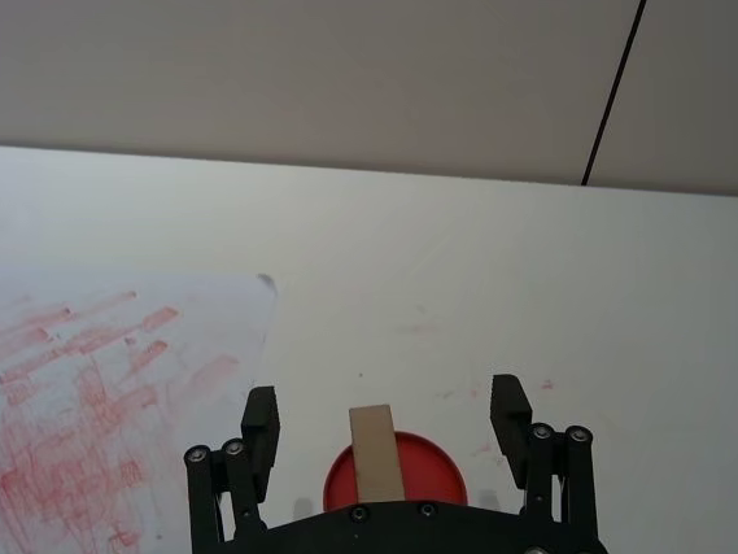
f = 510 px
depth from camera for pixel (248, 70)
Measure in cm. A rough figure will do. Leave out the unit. 40
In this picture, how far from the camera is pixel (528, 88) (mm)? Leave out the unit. 388
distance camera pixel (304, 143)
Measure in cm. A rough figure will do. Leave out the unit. 44
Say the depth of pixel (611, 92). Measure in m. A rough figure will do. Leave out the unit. 0.38
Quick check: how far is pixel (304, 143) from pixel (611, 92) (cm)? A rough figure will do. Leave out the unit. 25
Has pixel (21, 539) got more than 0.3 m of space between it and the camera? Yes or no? No.
